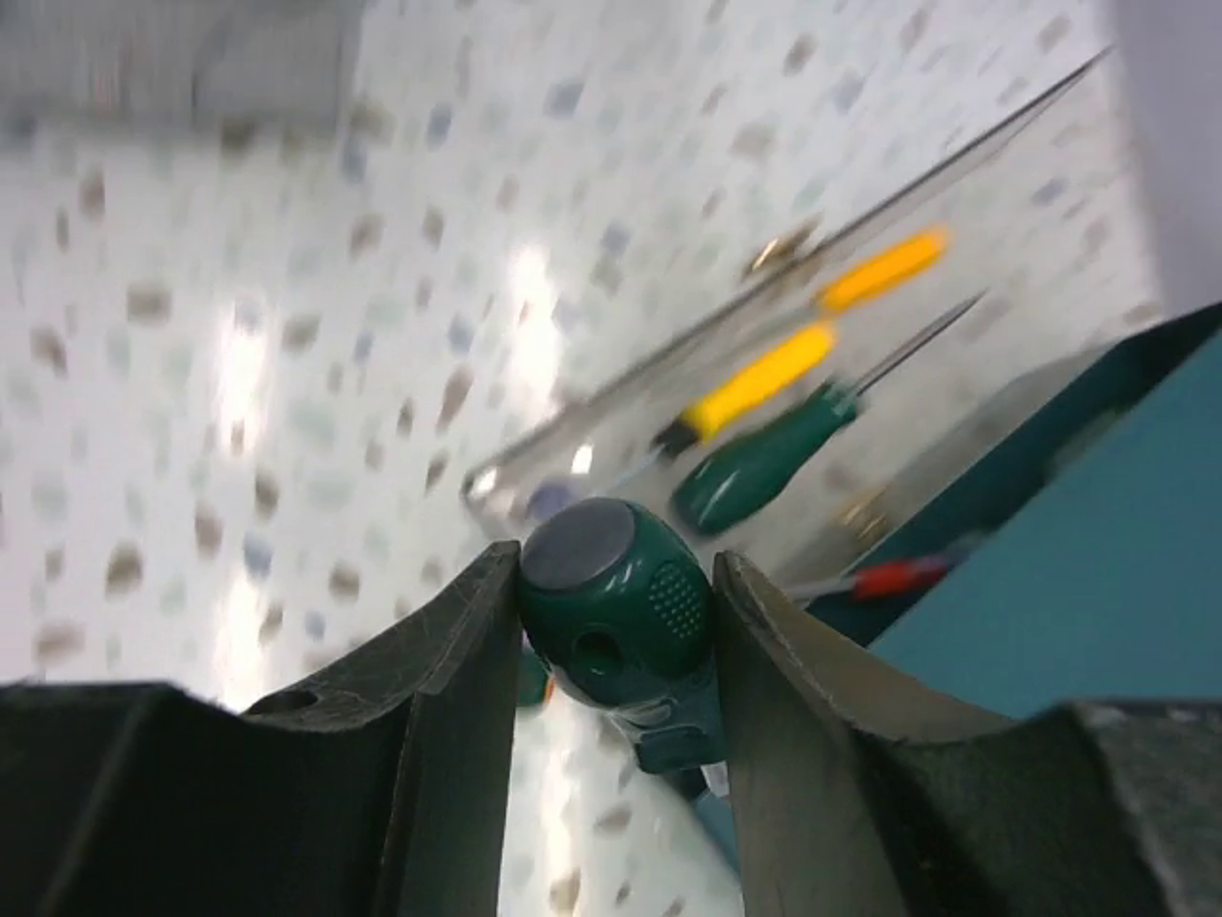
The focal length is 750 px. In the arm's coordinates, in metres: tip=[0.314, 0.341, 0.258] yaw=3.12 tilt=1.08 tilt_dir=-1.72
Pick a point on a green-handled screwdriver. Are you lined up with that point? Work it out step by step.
Green-handled screwdriver: pixel (745, 472)
Going straight down, the gripper lands at: (619, 560)
Error right in the picture: about 0.082 m
Error up in the picture: about 0.046 m
Picture right, in the arm's axes = (cos(yaw), sin(yaw)) = (cos(3.12), sin(3.12)) = (-1.000, 0.022)
Picture up, in the arm's axes = (-sin(yaw), cos(yaw)) = (-0.022, -1.000)
Move = error right * picture right + error up * picture up = 0.082 * (-1.000, 0.022) + 0.046 * (-0.022, -1.000) = (-0.083, -0.044) m
Target = tip + move = (0.314, 0.341) + (-0.083, -0.044) = (0.231, 0.297) m
Length of the move = sqrt((-0.083)^2 + (-0.044)^2) = 0.094 m
Lined up (within 0.02 m)? 0.094 >= 0.02, so no
